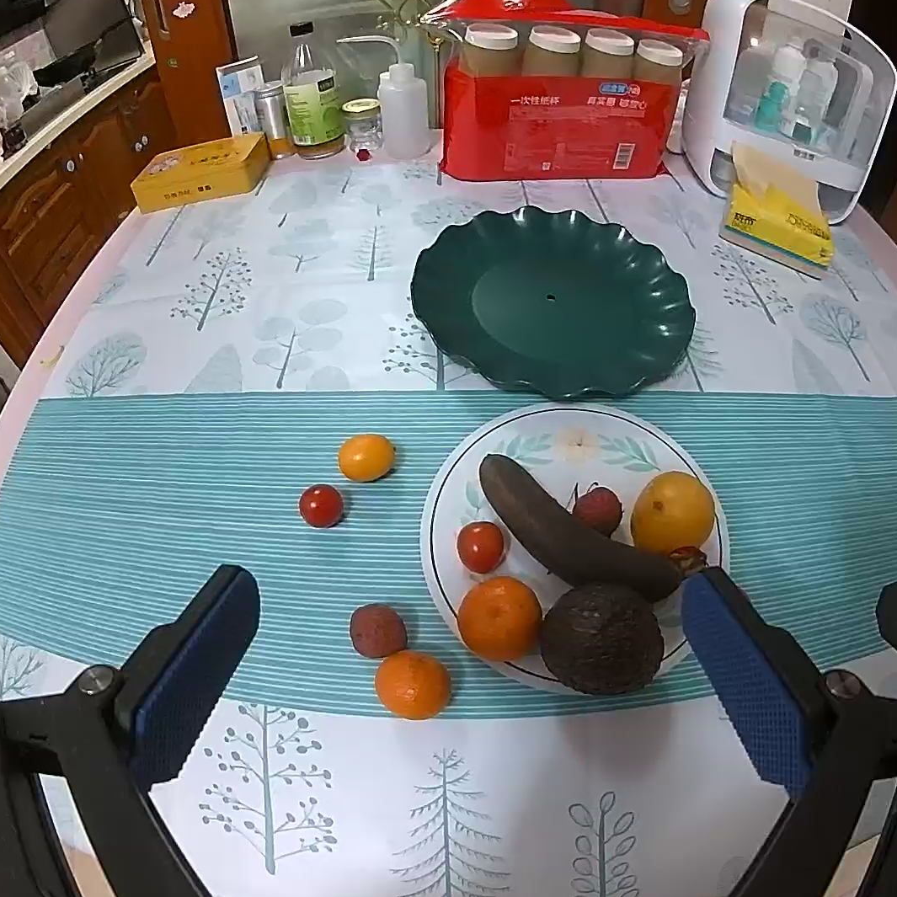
Is the small orange near 498,613 more than 26 mm wide? (Y/N)
Y

If someone dragged the small orange near 498,613 to the dark green scalloped plate near 558,305, would that drag bring the object closer to the camera or farther from it?
farther

For moving the dark green scalloped plate near 558,305 to the dark banana, state the direction in the image: up or down.
down

If the gripper picked up the dark banana, would it bring it closer to the camera or farther from the camera to place it at the dark green scalloped plate near 558,305?
farther

